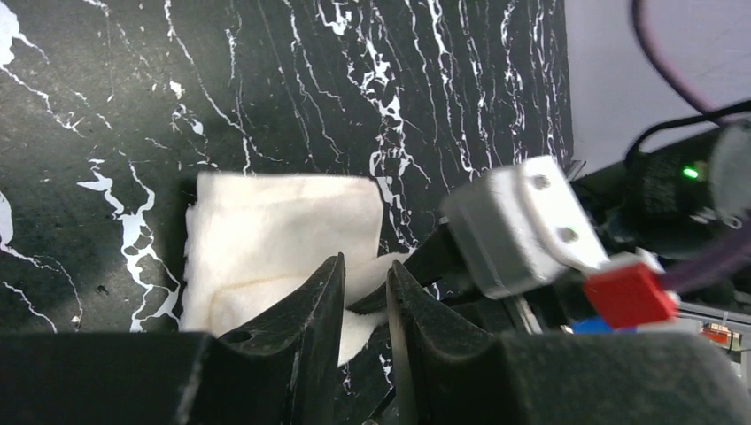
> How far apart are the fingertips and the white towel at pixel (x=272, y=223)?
about 10.1 centimeters
